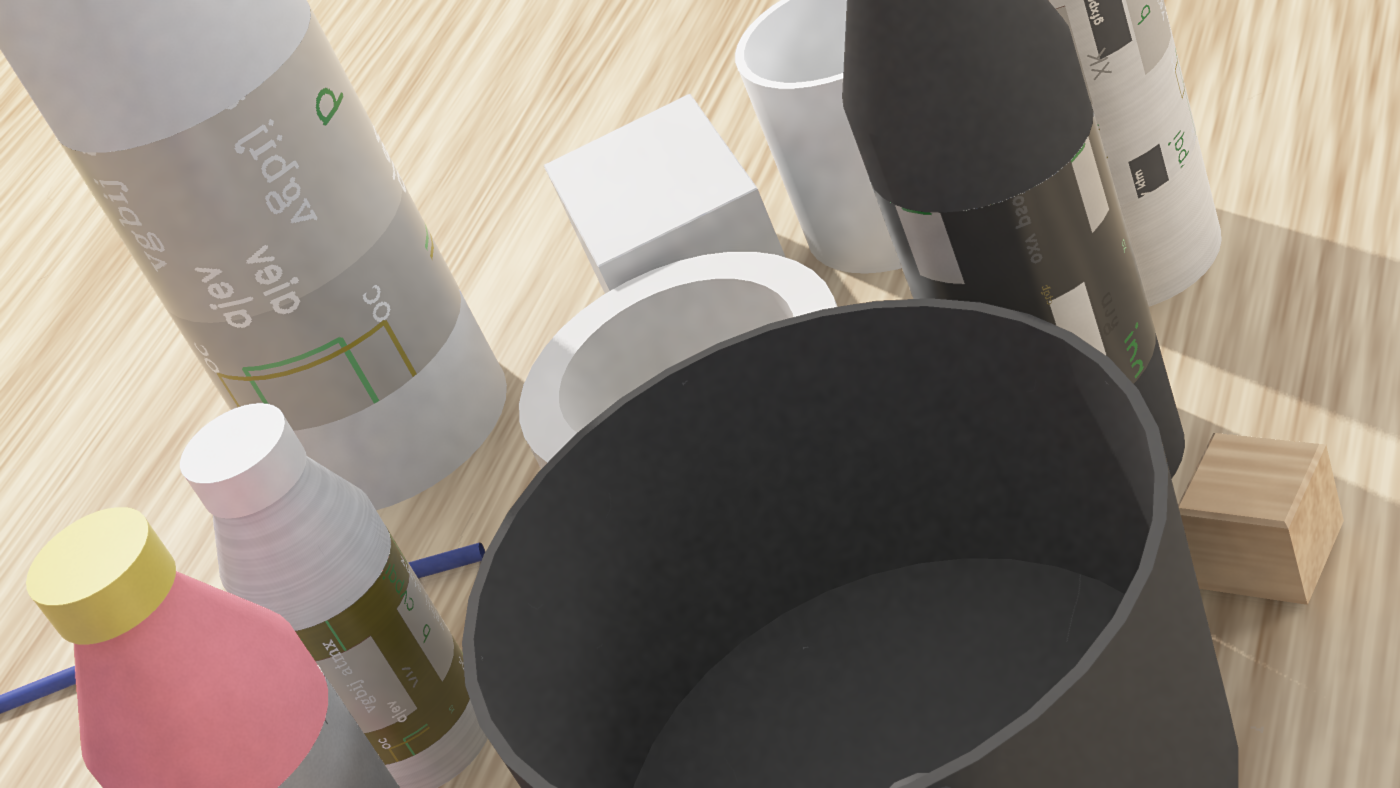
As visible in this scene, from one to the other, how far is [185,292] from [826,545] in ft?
0.728

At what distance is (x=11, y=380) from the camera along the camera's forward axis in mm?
880

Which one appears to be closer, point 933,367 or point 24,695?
point 933,367

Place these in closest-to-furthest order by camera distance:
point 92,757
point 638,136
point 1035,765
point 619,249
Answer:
1. point 1035,765
2. point 92,757
3. point 619,249
4. point 638,136

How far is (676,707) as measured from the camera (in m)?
0.601

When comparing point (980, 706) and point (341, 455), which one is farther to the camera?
point (341, 455)

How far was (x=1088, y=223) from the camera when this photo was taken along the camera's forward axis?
54.9 cm

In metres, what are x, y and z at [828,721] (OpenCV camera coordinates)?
(0.034, 0.088, 0.577)

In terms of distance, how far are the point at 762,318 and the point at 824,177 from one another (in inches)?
2.40

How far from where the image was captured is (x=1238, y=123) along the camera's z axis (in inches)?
28.43

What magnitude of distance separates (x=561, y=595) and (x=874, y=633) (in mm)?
94

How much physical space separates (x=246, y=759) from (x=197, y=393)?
35.5 cm

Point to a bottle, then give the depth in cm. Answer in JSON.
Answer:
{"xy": [188, 673], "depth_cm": 48.3}

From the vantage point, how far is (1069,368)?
0.524 metres

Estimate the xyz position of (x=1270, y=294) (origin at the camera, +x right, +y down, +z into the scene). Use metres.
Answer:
(0.173, -0.030, 0.651)

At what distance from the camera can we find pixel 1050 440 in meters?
0.554

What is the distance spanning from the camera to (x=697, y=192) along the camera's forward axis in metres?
0.699

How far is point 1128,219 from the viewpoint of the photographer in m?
0.646
